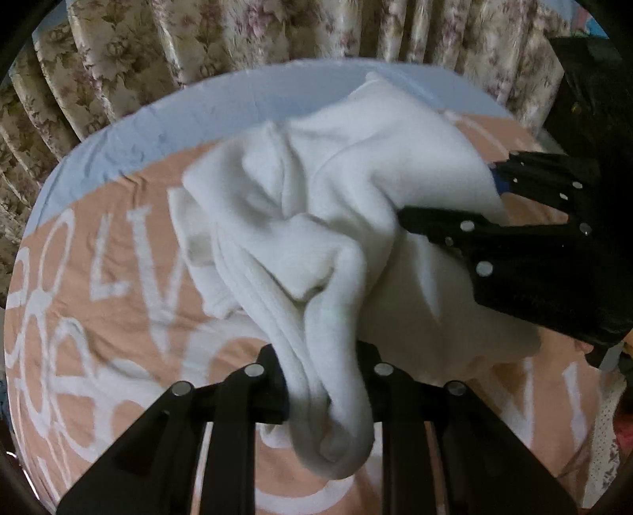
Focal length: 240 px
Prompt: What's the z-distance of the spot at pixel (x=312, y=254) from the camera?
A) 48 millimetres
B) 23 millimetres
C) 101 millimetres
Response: C

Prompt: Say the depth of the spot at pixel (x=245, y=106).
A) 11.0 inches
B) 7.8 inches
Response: A

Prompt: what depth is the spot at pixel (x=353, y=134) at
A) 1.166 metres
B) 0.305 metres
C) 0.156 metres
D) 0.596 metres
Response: C

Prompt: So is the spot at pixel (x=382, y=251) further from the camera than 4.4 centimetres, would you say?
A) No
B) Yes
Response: B

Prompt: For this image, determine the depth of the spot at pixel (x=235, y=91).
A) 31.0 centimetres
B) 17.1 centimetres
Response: A

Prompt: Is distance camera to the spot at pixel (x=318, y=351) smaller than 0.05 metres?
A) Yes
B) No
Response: B

